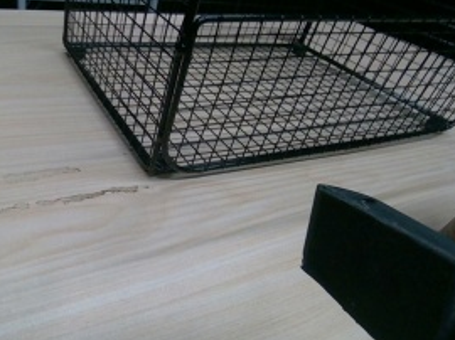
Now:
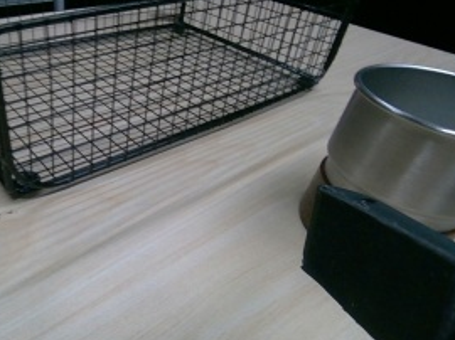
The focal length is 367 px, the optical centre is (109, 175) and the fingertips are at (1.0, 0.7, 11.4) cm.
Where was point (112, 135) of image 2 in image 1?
[240, 137]
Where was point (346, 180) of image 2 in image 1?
out of view
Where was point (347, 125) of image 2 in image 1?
out of view
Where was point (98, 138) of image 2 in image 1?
[228, 138]
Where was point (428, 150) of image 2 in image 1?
out of view
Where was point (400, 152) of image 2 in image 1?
out of view
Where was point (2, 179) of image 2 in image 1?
[144, 155]
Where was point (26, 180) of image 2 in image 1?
[170, 161]
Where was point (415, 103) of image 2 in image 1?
out of view
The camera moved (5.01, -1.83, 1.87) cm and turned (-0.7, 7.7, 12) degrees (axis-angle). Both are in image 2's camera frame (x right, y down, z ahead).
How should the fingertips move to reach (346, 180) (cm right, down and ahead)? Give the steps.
Match in image 1: out of view, so can't triangulate
Estimated depth ~ 17.7 cm
Right of the camera = (x - centre x) * depth / focal length = (346 - 109) * 17.7 / 367 = 11.4 cm
Down from the camera = (y - centre y) * depth / focal length = (180 - 175) * 17.7 / 367 = 0.2 cm
Offset = (right, down, depth) - fingertips = (11.4, 0.2, 17.7) - (1.0, 0.7, 11.4) = (10.4, -0.5, 6.3) cm
If I closed now, would that point be between the fingertips? no
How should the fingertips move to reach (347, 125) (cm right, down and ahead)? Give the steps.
Match in image 1: out of view, so can't triangulate
Estimated depth ~ 17.3 cm
Right of the camera = (x - centre x) * depth / focal length = (347 - 109) * 17.3 / 367 = 11.2 cm
Down from the camera = (y - centre y) * depth / focal length = (125 - 175) * 17.3 / 367 = -2.4 cm
Offset = (right, down, depth) - fingertips = (11.2, -2.4, 17.3) - (1.0, 0.7, 11.4) = (10.2, -3.1, 5.9) cm
If I closed now, would that point be between the fingertips? no
